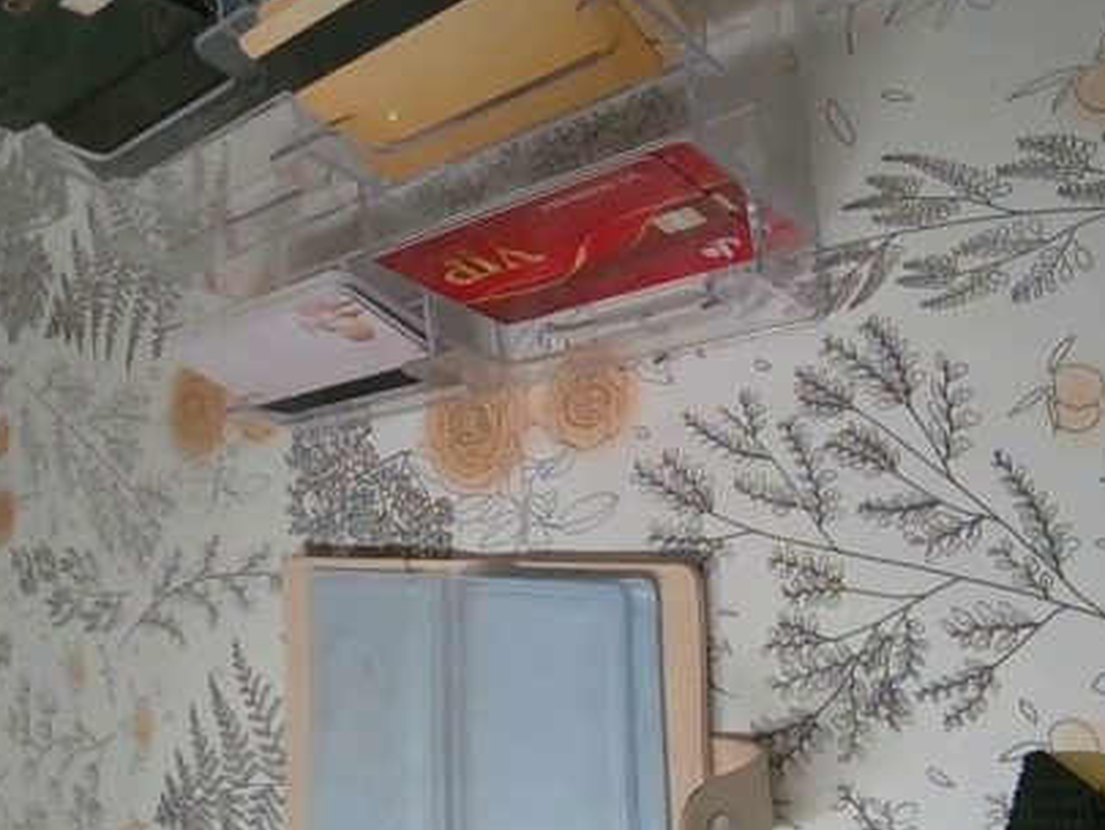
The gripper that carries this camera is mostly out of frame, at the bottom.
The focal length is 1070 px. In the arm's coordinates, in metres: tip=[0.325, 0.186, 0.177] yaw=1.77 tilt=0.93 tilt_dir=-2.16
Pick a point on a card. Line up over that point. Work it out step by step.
Card: pixel (634, 227)
Going straight down, the gripper lands at: (1042, 671)
Offset right in the image ≈ -0.068 m
Offset up in the image ≈ 0.099 m
Image right, in the arm's axes = (cos(yaw), sin(yaw)) = (cos(1.77), sin(1.77)) = (-0.198, 0.980)
Image up, in the arm's axes = (-sin(yaw), cos(yaw)) = (-0.980, -0.198)
Move = offset right × image right + offset up × image up = -0.068 × (-0.198, 0.980) + 0.099 × (-0.980, -0.198) = (-0.084, -0.086) m
New position = tip + move = (0.325, 0.186) + (-0.084, -0.086) = (0.241, 0.100) m
Distance to move = √((-0.084)² + (-0.086)²) = 0.120 m
Lined up already (within 0.02 m)? 0.120 ≥ 0.02, so no
